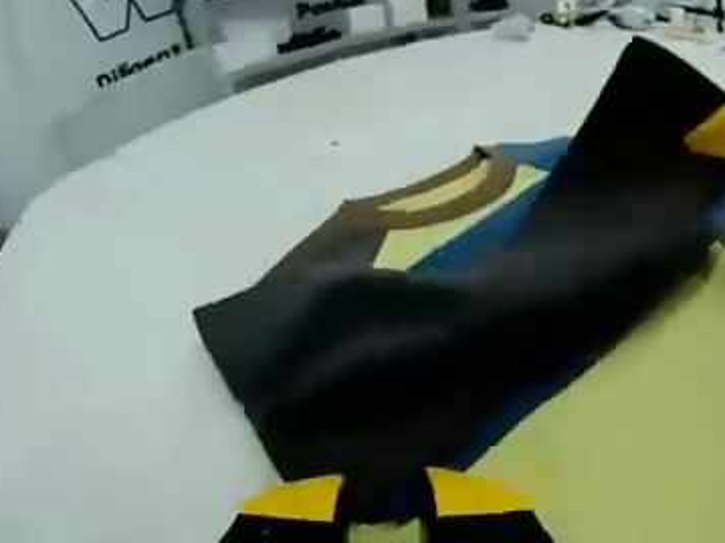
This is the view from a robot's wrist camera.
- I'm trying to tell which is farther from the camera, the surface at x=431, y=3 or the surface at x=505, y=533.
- the surface at x=431, y=3
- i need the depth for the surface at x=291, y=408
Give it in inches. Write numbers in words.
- six inches
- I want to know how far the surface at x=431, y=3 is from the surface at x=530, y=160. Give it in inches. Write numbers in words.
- one hundred twelve inches
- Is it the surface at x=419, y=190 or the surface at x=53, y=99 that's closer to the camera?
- the surface at x=419, y=190
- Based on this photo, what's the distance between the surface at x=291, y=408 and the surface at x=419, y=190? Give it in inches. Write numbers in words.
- eight inches
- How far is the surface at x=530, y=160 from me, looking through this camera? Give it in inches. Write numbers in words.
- twelve inches
